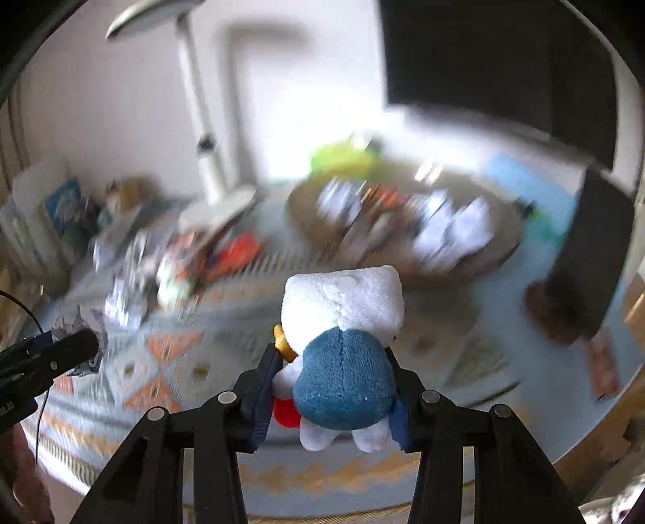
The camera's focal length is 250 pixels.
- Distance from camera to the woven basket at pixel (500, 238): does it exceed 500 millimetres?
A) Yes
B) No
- B
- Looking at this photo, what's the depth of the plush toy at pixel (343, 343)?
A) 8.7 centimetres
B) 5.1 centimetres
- A
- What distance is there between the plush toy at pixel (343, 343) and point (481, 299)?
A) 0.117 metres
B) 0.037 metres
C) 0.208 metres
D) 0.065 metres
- C
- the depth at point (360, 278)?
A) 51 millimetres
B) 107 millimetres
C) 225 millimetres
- B
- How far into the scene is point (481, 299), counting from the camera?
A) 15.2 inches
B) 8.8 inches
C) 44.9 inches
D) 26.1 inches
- B
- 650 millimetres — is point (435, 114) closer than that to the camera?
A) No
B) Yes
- B
